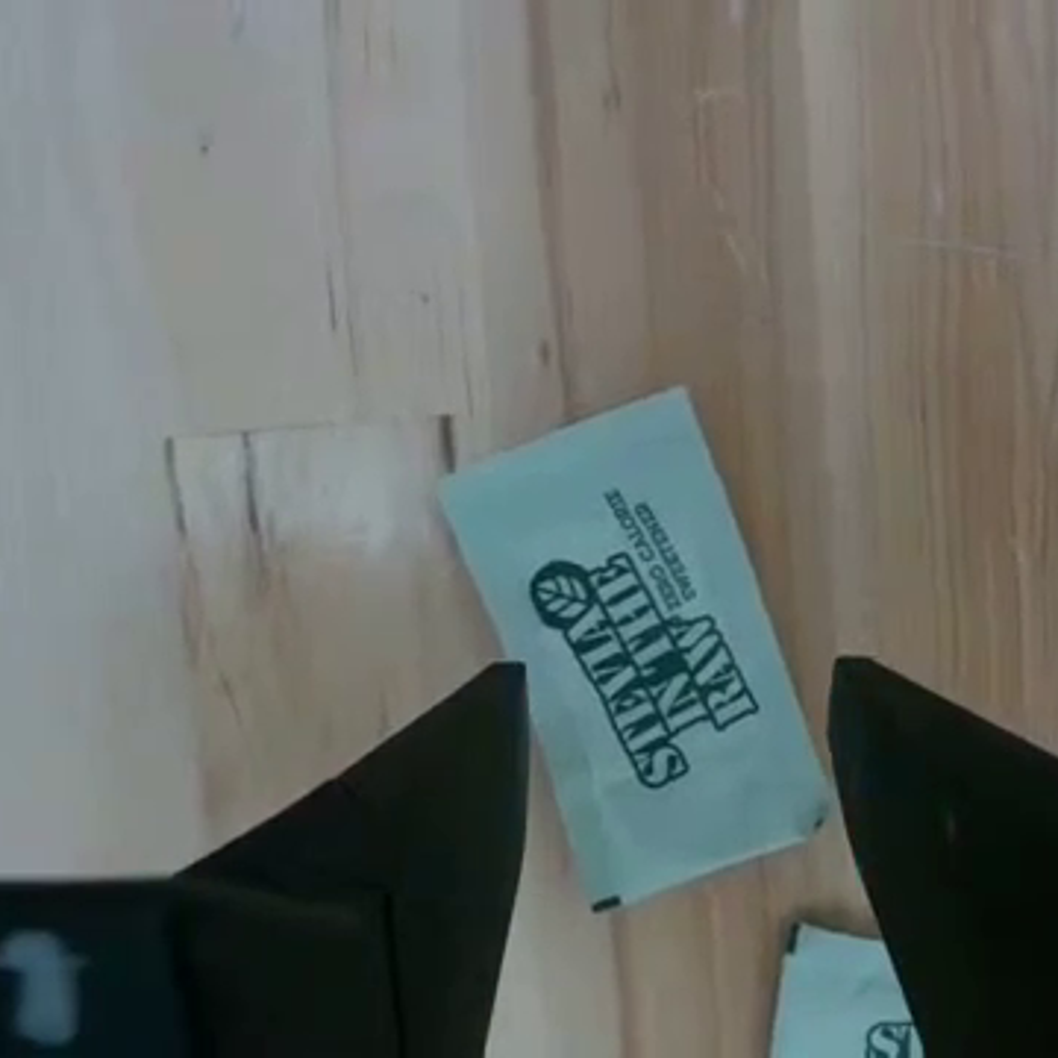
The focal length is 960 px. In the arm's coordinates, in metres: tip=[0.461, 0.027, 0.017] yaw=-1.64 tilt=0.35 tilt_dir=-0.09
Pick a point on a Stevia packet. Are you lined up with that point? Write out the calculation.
Stevia packet: at (633, 648)
Where the gripper would land: (680, 682)
Gap right in the picture ≈ -0.006 m
Gap up in the picture ≈ 0.005 m
Picture right, in the arm's axes = (cos(yaw), sin(yaw)) = (cos(-1.64), sin(-1.64)) = (-0.069, -0.998)
Picture up, in the arm's axes = (-sin(yaw), cos(yaw)) = (0.998, -0.069)
Move = gap right × picture right + gap up × picture up = -0.006 × (-0.069, -0.998) + 0.005 × (0.998, -0.069) = (0.005, 0.006) m
New position = tip + move = (0.461, 0.027) + (0.005, 0.006) = (0.466, 0.033) m
Length of the move = √(0.005² + 0.006²) = 0.008 m
Lined up (within 0.02 m)? 0.008 < 0.02, so yes
